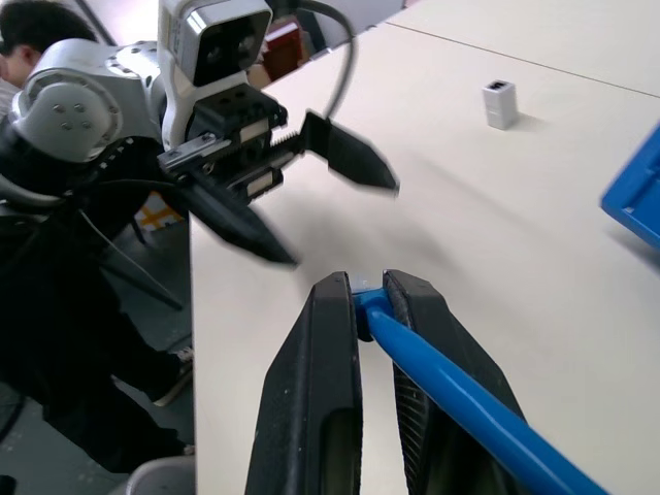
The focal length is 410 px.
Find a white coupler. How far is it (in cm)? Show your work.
Location: (500, 102)
Opposite edges: (497, 81), (503, 129)
Size in pixels = √((503 − 497)² + (129 − 81)²) = 48 px
True size ≈ 3.9 cm
Depth = focal length × true size / size in pixels = 410 × 3.9 / 48 = 33.3 cm
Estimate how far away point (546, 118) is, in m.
0.331
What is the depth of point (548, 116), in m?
0.330
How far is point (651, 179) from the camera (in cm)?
19.4
